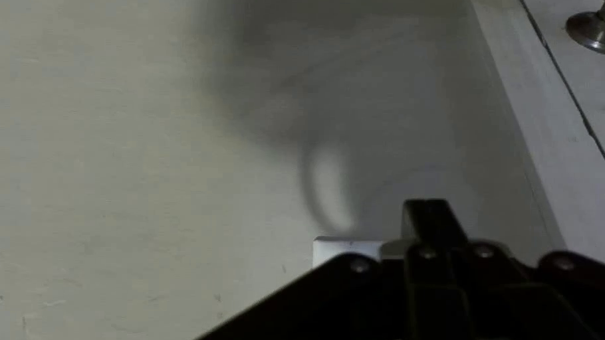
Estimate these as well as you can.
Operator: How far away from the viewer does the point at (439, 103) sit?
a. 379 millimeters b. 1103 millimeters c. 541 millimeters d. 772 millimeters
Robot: a
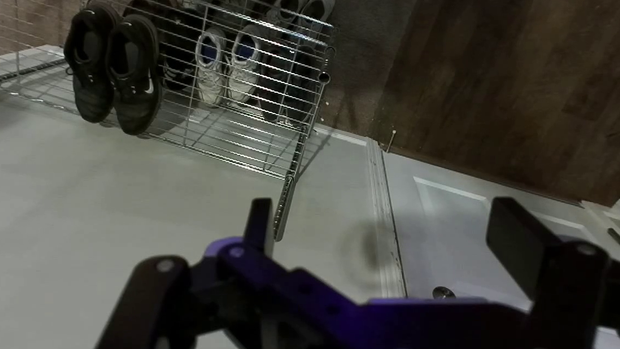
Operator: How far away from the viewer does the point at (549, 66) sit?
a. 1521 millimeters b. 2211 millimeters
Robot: a
